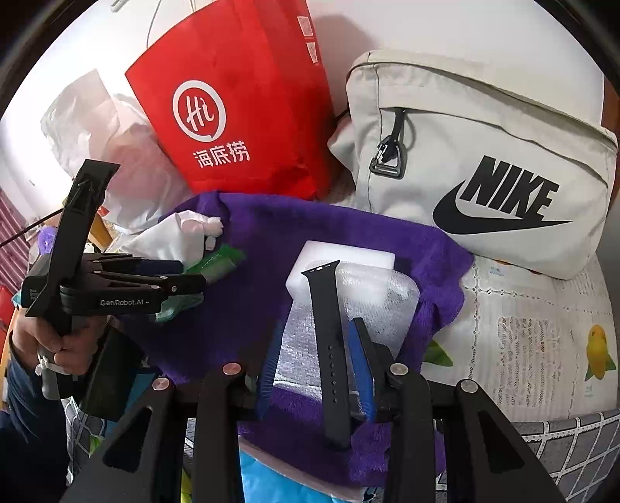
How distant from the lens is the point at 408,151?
17.5 cm

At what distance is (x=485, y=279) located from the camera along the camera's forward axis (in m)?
0.182

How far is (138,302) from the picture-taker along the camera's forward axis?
0.133 meters

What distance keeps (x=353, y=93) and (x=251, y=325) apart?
0.795 ft

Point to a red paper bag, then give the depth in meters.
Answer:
(240, 116), 0.205 meters

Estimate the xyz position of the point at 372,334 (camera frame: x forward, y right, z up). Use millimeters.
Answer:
(155, 39, -49)

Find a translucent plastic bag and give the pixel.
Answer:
(89, 124)

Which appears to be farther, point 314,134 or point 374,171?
point 314,134

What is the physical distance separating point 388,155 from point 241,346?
212mm

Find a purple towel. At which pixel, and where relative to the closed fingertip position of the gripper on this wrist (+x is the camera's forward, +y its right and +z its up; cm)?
(310, 232), offset (12.2, -0.6, 6.9)

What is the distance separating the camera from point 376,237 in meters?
0.211

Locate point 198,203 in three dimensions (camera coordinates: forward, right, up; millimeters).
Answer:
(314, -172, 88)

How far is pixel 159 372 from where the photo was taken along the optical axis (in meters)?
0.192

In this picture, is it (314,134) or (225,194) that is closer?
(314,134)

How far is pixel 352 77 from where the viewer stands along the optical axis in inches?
7.14

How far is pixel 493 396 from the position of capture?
0.124m

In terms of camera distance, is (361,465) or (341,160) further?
(341,160)

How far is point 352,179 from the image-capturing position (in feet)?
1.009

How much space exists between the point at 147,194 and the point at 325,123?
0.298 m

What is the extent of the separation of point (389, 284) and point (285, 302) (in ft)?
0.315

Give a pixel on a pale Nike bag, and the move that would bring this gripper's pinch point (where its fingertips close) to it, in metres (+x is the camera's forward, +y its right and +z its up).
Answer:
(484,155), offset (0.009, 0.132, 0.122)
